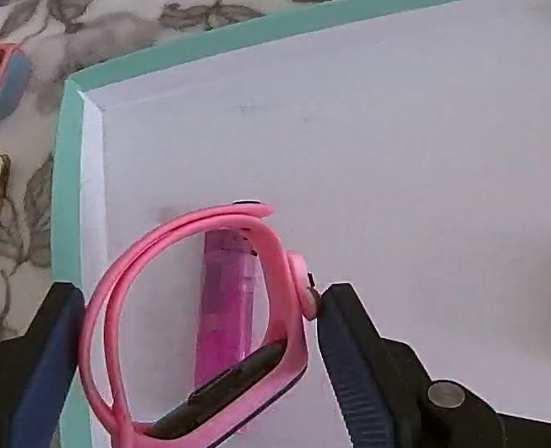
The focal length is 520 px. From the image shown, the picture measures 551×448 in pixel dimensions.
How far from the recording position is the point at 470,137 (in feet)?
0.643

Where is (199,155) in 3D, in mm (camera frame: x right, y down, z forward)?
(-32, -28, 212)

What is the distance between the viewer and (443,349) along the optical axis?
17.7cm

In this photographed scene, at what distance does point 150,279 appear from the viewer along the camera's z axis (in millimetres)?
201

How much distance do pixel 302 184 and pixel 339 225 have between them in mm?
22

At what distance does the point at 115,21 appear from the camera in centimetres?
24.4

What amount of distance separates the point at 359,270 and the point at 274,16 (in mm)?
103

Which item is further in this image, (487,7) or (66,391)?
(487,7)

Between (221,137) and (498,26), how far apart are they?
0.134 metres

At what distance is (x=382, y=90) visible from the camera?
0.679ft

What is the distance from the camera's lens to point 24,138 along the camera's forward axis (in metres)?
0.234

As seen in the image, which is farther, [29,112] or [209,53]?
[29,112]

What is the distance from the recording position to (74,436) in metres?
0.164

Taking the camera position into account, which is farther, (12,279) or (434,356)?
(12,279)

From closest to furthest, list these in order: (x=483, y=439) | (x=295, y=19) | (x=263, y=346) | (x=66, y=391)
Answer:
(x=483, y=439)
(x=66, y=391)
(x=263, y=346)
(x=295, y=19)

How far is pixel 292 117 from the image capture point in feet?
0.689

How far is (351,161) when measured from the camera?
20.1cm

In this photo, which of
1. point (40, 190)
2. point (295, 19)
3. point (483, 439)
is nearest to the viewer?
point (483, 439)

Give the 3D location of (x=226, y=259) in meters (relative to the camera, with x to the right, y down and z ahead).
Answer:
(-0.018, 0.013, 0.188)

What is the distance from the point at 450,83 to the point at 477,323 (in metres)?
0.097

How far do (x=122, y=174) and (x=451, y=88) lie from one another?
0.145 m

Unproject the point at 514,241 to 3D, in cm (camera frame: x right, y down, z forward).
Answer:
(9.1, 0.9, 18.3)

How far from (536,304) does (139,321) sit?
0.151 meters
